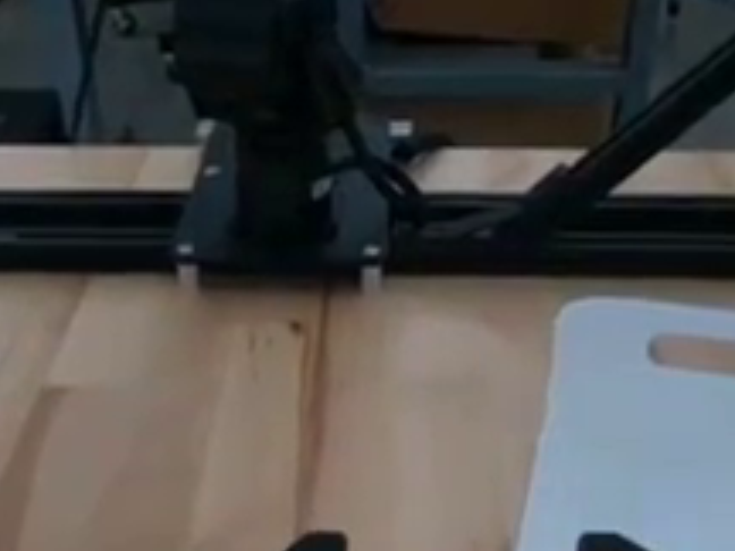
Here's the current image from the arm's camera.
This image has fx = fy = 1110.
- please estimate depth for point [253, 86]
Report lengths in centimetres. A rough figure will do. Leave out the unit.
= 60
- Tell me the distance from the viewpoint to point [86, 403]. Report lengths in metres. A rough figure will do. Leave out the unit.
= 0.56
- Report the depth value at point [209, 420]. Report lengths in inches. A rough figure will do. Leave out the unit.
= 22
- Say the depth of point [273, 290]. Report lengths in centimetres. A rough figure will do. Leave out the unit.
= 66
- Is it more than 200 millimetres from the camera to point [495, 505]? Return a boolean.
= True
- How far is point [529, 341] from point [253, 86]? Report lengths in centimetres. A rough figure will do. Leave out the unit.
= 20
